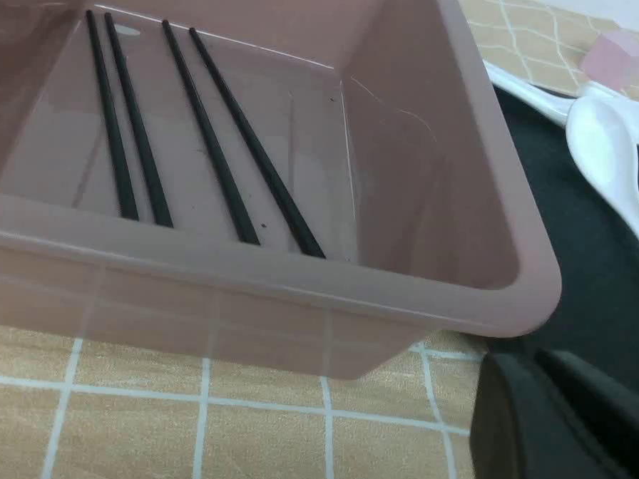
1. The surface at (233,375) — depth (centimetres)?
approx. 24.3cm
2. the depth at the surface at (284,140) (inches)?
approx. 14.0in
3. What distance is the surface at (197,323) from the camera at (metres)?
approx. 0.214m
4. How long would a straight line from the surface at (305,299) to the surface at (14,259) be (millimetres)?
approx. 85mm
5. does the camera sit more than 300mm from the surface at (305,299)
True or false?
false
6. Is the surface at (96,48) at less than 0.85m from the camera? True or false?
true
